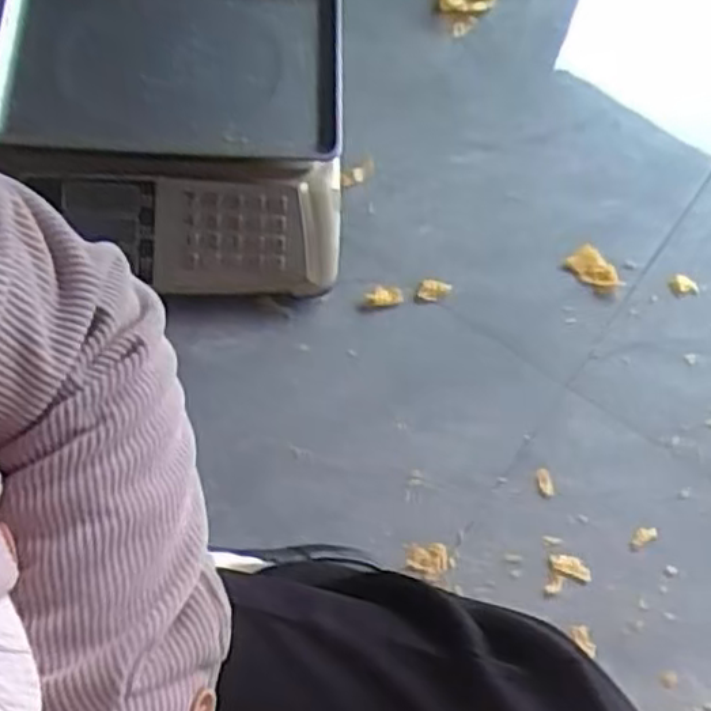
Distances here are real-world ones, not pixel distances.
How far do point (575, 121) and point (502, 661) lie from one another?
2.650 ft

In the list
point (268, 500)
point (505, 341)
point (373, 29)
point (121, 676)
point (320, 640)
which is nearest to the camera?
point (121, 676)

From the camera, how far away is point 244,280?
0.926 metres

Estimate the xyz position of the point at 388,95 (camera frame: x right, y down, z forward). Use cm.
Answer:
(4.0, -31.7, 115.0)

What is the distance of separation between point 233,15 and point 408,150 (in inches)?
10.57

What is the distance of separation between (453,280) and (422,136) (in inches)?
8.54

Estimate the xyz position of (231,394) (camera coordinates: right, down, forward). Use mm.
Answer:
(-121, 39, 893)

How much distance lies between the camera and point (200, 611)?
0.367 metres

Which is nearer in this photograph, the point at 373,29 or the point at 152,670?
the point at 152,670

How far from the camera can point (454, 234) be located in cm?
99.4

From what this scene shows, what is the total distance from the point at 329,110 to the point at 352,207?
0.408 ft

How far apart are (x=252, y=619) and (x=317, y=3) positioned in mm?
739

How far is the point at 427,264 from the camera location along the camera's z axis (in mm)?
984

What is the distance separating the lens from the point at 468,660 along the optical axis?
15.39 inches

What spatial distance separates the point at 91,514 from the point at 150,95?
0.662 meters

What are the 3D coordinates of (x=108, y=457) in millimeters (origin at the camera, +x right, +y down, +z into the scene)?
(-98, 40, 361)

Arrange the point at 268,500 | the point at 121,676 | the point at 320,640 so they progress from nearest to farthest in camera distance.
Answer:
the point at 121,676 → the point at 320,640 → the point at 268,500

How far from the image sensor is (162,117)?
91.4 cm

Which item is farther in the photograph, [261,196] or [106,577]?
[261,196]

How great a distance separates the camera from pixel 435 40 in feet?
3.568

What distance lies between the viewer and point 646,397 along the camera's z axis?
92.1 centimetres

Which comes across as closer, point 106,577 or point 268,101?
point 106,577

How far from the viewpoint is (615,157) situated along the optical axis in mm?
1053
